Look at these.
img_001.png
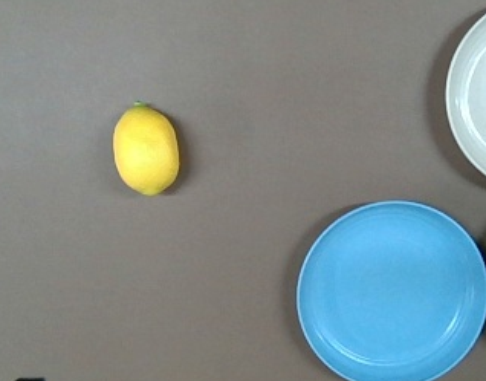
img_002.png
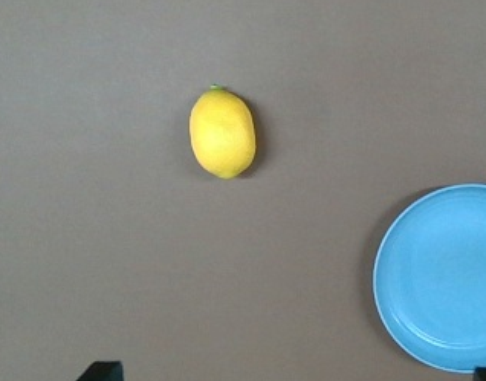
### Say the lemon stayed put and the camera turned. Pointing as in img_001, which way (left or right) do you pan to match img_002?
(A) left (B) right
(A) left

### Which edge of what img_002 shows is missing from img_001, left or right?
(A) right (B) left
(B) left

